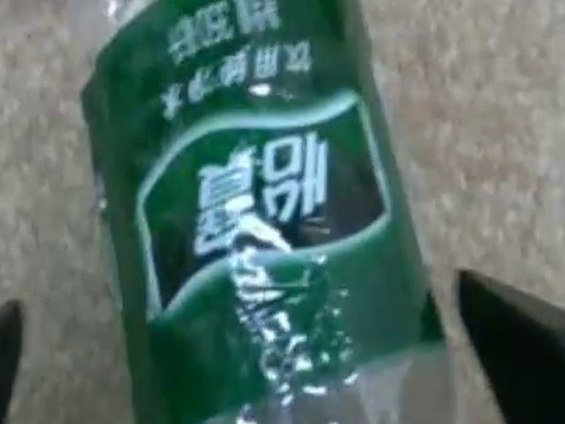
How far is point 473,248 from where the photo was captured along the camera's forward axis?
0.598 feet

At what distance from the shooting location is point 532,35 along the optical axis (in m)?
0.21

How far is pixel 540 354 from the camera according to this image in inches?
4.63

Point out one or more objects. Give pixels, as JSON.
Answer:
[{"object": "clear bottle", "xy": [274, 310]}]

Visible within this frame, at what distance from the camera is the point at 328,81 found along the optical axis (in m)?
0.13

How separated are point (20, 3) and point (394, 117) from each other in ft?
0.33

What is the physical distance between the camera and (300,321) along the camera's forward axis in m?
0.12

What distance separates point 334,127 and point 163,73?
3.2 centimetres

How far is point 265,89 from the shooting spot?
0.12 meters

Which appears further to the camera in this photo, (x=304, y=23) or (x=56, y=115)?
(x=56, y=115)

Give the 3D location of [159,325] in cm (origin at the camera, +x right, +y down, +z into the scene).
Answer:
(-2.2, 1.5, 12.2)

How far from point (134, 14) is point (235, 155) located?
0.105 ft

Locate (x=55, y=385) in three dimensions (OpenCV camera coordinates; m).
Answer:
(-0.051, 0.029, 0.148)

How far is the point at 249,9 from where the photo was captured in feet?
0.42

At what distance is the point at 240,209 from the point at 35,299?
61 millimetres

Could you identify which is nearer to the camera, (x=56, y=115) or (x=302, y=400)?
(x=302, y=400)

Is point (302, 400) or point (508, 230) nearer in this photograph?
point (302, 400)

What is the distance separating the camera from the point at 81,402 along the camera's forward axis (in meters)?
0.15
